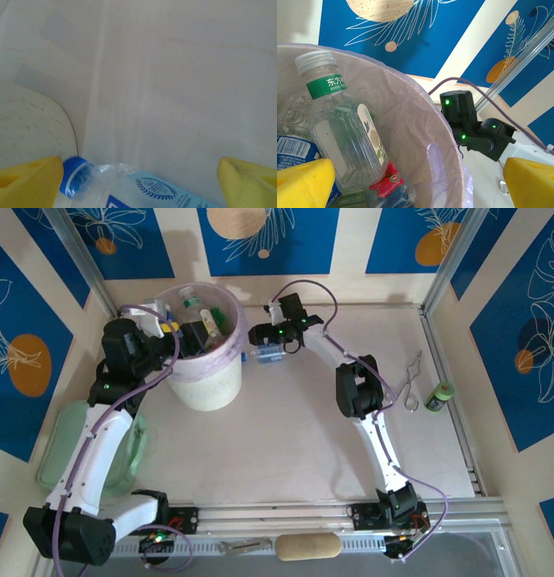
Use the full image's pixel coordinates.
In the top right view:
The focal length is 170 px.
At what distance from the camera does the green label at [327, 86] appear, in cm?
18.4 centimeters
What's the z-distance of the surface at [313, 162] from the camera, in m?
0.086 meters
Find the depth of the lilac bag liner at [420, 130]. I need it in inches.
9.7 inches
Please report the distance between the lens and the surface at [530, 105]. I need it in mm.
766 millimeters
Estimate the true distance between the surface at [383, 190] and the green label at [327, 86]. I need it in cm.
13.7 centimeters
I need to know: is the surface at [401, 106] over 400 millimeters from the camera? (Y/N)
N
